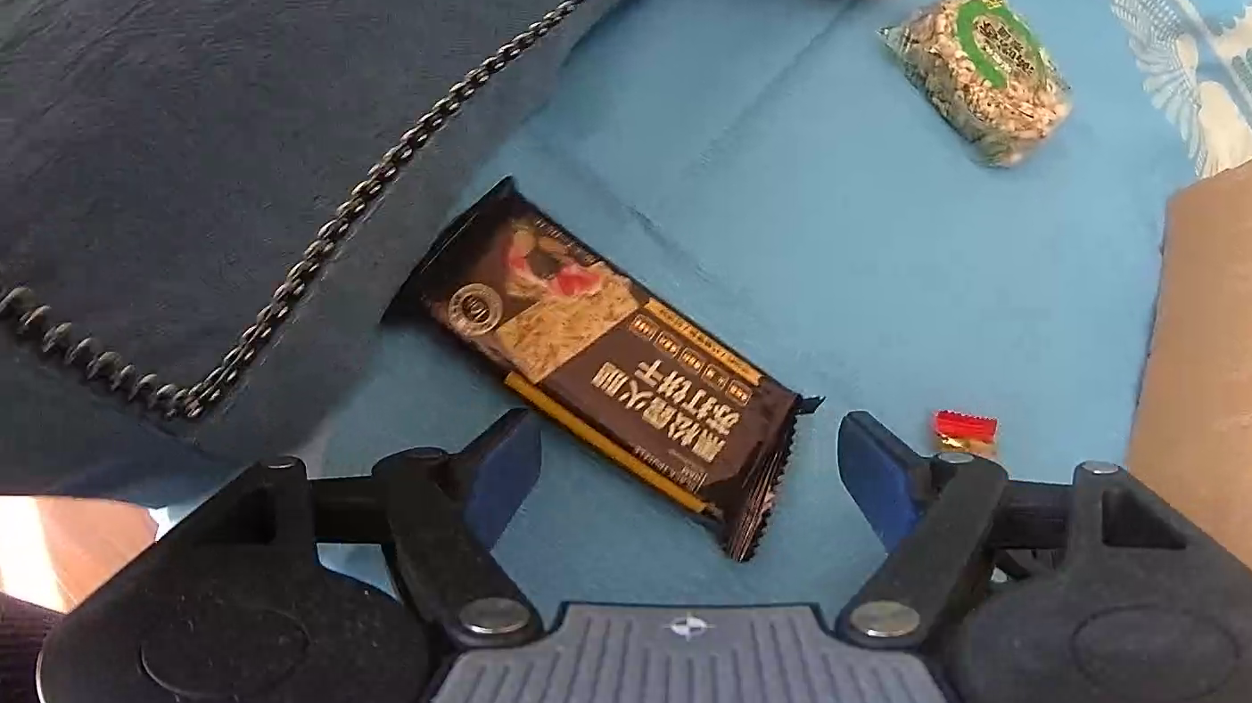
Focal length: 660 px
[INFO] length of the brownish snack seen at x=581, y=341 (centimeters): 11.6
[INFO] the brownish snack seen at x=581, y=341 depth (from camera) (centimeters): 17.2
